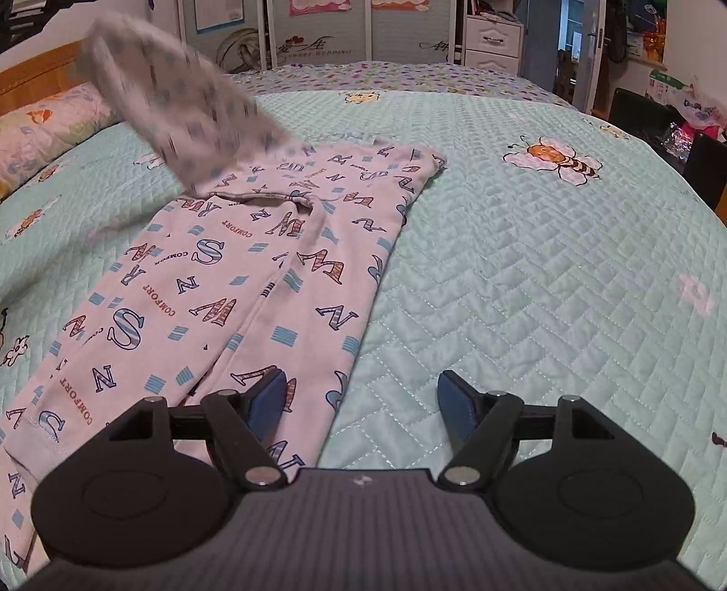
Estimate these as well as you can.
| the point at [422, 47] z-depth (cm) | 179 |
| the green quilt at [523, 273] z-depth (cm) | 21 |
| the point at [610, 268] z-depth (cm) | 22 |
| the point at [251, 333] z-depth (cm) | 17 |
